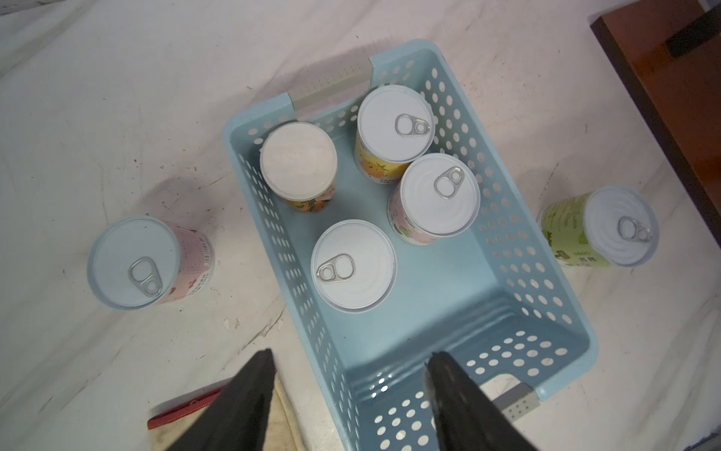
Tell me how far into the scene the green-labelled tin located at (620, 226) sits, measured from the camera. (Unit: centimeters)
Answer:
It's 24 centimeters away.
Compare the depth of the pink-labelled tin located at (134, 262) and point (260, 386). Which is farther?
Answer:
Probably the pink-labelled tin located at (134, 262).
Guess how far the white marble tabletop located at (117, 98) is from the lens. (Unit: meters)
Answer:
Maybe 0.30 meters.
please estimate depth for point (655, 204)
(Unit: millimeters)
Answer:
Roughly 316 millimeters.
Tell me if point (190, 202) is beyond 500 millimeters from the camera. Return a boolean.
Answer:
false
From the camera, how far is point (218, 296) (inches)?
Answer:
It's about 11 inches away.
